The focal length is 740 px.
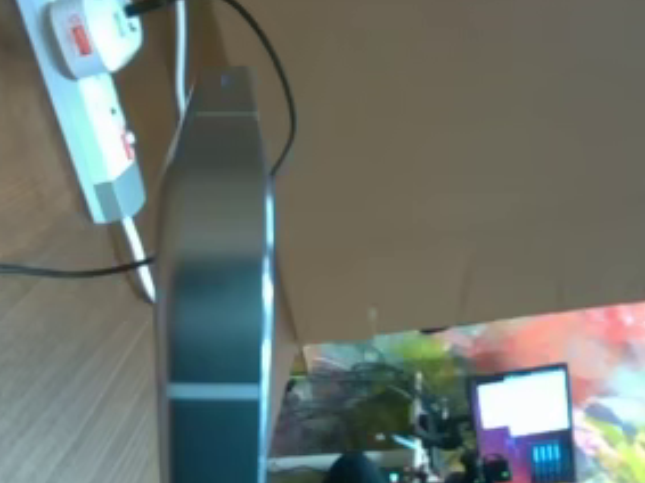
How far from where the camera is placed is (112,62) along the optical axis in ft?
1.480

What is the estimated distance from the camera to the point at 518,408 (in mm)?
2527

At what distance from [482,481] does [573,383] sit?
0.644 meters

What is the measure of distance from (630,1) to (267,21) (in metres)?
0.370

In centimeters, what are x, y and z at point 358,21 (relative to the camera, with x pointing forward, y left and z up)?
(83.7, -3.5, 23.8)

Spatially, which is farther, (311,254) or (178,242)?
(311,254)

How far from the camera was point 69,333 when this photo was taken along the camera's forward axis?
449mm

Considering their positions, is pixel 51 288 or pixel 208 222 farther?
pixel 51 288

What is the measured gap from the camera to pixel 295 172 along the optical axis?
3.006ft

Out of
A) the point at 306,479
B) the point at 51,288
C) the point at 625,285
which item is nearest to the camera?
the point at 51,288

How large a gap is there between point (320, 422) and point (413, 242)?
169.6 centimetres

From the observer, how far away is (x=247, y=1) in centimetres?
83.9

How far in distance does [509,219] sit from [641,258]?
15.6 cm

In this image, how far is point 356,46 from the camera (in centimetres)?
84.7

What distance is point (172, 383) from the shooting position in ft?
0.191

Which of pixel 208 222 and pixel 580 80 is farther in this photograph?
pixel 580 80

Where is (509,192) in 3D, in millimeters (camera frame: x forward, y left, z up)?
(897, -211, 55)

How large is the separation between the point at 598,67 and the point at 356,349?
5.954 ft

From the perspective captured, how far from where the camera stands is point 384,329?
0.992 metres

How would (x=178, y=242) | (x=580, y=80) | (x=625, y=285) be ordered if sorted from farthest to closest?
(x=625, y=285)
(x=580, y=80)
(x=178, y=242)

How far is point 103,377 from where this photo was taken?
0.483m

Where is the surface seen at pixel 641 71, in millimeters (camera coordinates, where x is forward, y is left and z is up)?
(828, -325, 174)

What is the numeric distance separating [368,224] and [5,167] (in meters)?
0.576
